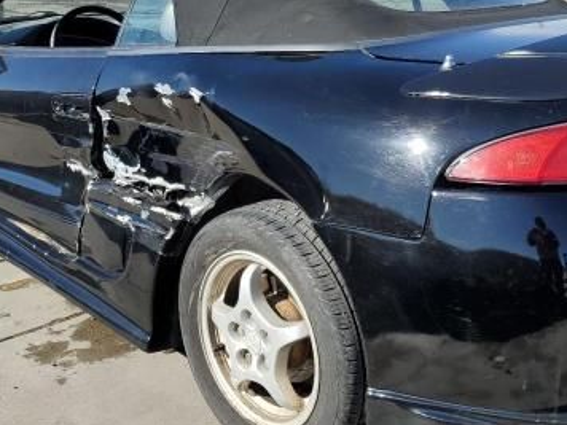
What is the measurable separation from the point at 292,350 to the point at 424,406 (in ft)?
1.74

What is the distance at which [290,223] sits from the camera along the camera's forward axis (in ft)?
7.11

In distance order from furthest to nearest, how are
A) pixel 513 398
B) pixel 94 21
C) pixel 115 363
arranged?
pixel 94 21 > pixel 115 363 > pixel 513 398

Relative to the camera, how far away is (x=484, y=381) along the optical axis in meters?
1.83

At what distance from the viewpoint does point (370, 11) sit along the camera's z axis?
8.09 ft

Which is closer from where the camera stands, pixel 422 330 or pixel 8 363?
pixel 422 330

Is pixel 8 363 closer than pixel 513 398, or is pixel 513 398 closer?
pixel 513 398

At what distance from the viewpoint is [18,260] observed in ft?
10.9

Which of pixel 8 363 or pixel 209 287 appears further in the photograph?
pixel 8 363

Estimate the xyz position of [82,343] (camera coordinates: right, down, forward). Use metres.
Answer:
(-0.78, 0.50, 3.28)

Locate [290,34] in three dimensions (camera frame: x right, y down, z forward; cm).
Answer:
(2, -54, 245)

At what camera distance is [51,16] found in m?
4.12

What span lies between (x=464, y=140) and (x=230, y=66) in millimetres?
834

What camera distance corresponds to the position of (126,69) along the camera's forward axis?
8.82 ft

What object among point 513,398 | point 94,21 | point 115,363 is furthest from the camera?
point 94,21

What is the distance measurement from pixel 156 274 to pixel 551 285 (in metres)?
1.28

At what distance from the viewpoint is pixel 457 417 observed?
1.87 m

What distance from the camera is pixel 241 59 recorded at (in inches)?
92.7

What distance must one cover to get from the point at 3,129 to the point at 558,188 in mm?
2363

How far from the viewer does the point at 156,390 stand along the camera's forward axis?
9.53 feet

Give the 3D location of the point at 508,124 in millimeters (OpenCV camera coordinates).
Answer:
(498, -193, 1773)

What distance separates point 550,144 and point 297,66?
0.77m

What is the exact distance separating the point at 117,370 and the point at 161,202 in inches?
31.7
